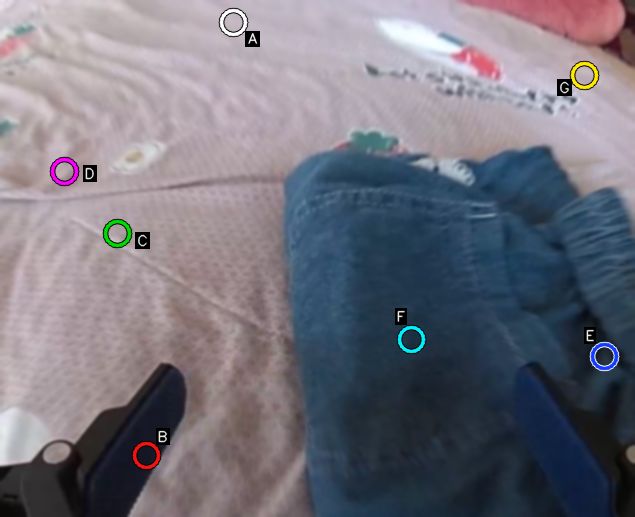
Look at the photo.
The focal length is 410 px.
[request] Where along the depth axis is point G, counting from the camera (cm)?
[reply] 46.8
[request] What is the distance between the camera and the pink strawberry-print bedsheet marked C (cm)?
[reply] 19.0
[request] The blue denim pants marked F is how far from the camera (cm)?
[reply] 12.4
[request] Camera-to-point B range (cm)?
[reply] 8.5
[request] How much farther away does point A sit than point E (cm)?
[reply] 28.3
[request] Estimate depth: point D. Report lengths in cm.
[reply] 21.9
